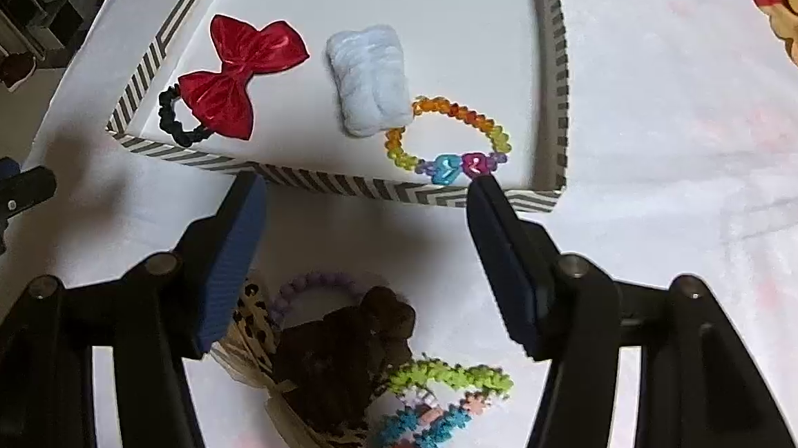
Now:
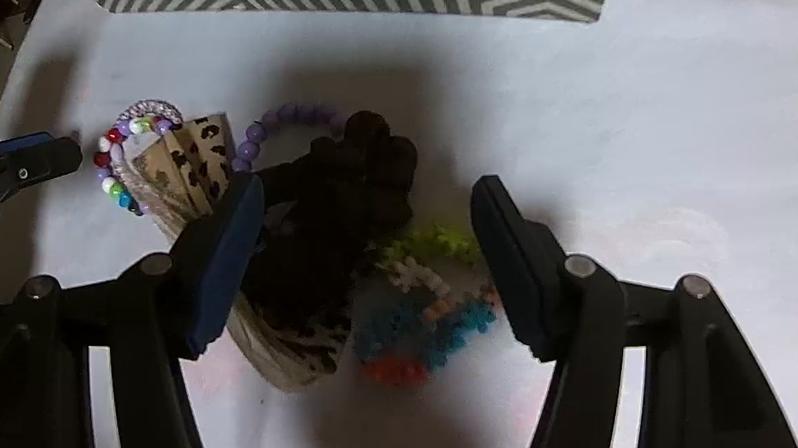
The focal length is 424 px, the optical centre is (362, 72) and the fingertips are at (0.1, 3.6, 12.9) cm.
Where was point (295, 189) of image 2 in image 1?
[329, 341]
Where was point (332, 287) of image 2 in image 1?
[357, 405]
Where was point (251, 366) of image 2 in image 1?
out of view
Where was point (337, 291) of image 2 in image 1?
[360, 407]
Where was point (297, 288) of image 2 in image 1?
[332, 406]
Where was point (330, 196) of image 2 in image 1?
[351, 345]
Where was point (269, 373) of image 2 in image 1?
out of view
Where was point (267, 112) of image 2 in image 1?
[297, 276]
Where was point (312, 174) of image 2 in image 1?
[336, 329]
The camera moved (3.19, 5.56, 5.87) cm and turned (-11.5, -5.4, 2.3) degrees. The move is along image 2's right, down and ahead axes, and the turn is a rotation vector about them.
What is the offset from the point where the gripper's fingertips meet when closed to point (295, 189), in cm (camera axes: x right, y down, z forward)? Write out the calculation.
Same point in image 1: (329, 341)
Lens distortion: large, but it mostly cancels out here
Corrected for the turn = (329, 341) rotated by (11.5, 5.4, -2.3) degrees = (379, 234)
Shift in x = 379 - 295 = 84 px
Pixels from centre = 379 - 362 = 17 px
Depth = (focal length * move right - pixels from centre * move ahead) / shift = (424 * 3.19 - 17 * 5.87) / 84 = (1352.56 - 99.79) / 84 = 1252.77 / 84 = 14.9 cm
Right of the camera: about -2.4 cm
Down from the camera: about 4.3 cm
Offset = (right, down, depth) - fingertips = (-2.4, 4.3, 14.9) - (0.1, 3.6, 12.9) = (-2.5, 0.7, 2.0) cm
Between the fingers? no
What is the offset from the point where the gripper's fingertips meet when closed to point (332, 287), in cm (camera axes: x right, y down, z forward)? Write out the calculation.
Same point in image 1: (357, 405)
Lens distortion: large, but it mostly cancels out here
Corrected for the turn = (357, 405) rotated by (11.5, 5.4, -2.3) degrees = (406, 285)
Shift in x = 406 - 332 = 74 px
Pixels from centre = 406 - 362 = 44 px
Depth = (focal length * move right - pixels from centre * move ahead) / shift = (424 * 3.19 - 44 * 5.87) / 74 = (1352.56 - 258.28) / 74 = 1094.28 / 74 = 14.8 cm
Right of the camera: about -1.1 cm
Down from the camera: about 8.3 cm
Offset = (right, down, depth) - fingertips = (-1.1, 8.3, 14.8) - (0.1, 3.6, 12.9) = (-1.2, 4.7, 1.9) cm
Between the fingers? no
